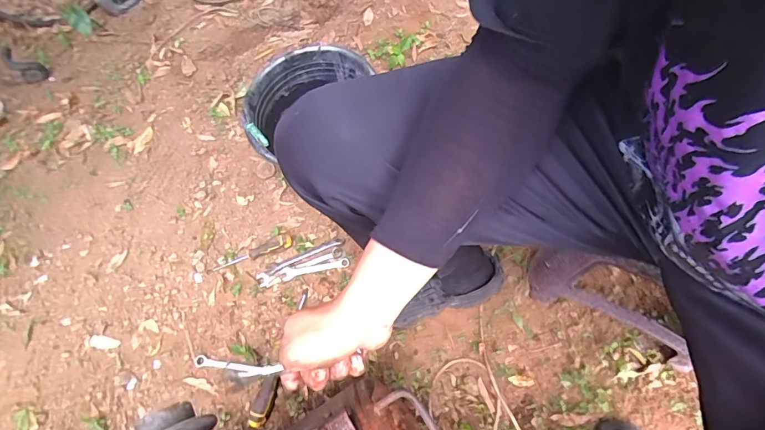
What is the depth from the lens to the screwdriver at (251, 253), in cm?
87.9
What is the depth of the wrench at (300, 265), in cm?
86.5
